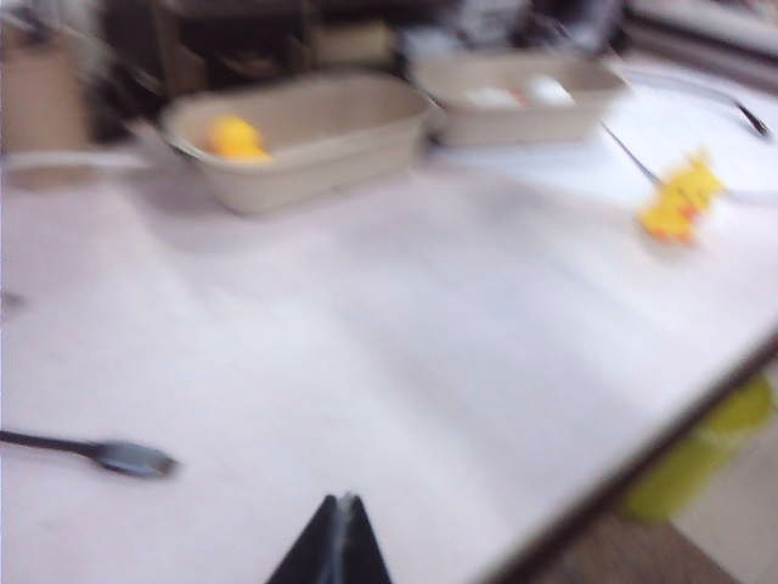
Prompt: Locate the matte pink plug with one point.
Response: I can't find the matte pink plug in this picture.

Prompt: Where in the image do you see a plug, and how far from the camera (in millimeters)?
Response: (122, 458), 219 millimeters

